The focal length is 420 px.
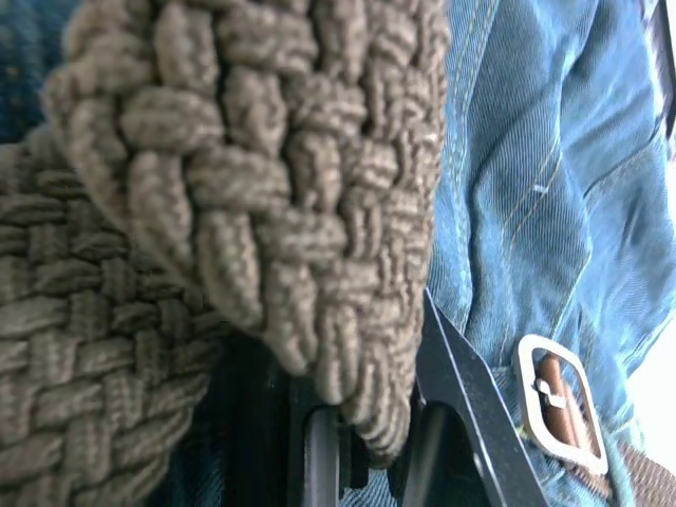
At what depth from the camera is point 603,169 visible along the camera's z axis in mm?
207

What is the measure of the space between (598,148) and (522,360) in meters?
0.133

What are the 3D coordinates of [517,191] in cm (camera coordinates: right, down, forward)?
(6.4, -2.0, 14.5)

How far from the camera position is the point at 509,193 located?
0.142 metres

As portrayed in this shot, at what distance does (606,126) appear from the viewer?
20.9cm

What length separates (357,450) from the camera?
0.198 ft

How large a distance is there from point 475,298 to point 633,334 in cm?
19.9

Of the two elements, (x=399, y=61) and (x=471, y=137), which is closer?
(x=399, y=61)

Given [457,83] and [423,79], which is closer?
[423,79]

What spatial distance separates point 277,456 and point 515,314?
10.7 cm

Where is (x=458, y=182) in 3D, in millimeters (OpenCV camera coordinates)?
(38, -21, 128)

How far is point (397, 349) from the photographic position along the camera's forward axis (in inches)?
2.21

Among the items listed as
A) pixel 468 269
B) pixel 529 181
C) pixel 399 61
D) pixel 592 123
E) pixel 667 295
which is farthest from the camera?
pixel 667 295

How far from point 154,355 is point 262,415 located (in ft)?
0.055

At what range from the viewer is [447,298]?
110 millimetres

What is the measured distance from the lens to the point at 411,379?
0.061m

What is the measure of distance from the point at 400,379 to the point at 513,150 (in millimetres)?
115

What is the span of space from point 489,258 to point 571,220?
59mm

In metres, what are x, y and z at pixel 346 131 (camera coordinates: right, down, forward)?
(0.002, -0.015, 0.052)

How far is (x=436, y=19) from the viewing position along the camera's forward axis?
5.6 centimetres

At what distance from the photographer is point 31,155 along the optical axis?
2.15 inches

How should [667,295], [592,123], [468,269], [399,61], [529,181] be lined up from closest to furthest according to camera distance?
1. [399,61]
2. [468,269]
3. [529,181]
4. [592,123]
5. [667,295]

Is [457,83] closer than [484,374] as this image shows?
No
